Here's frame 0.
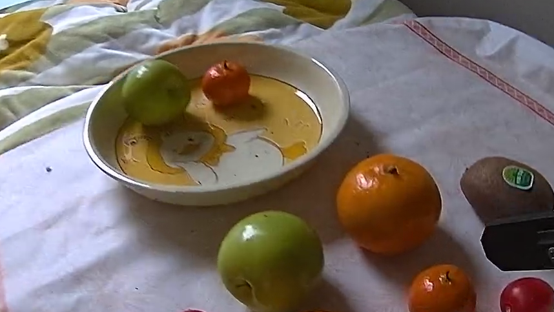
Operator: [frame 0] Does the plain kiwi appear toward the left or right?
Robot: Right.
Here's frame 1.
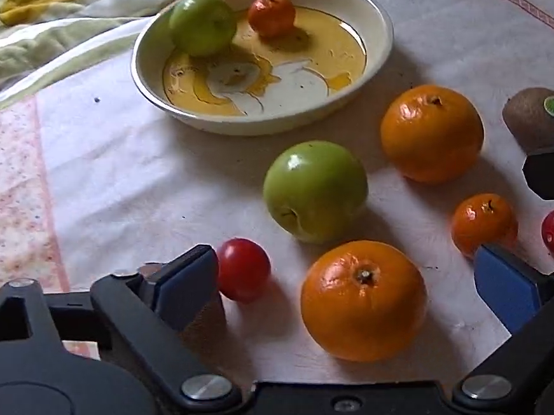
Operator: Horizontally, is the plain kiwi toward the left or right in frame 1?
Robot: Right.
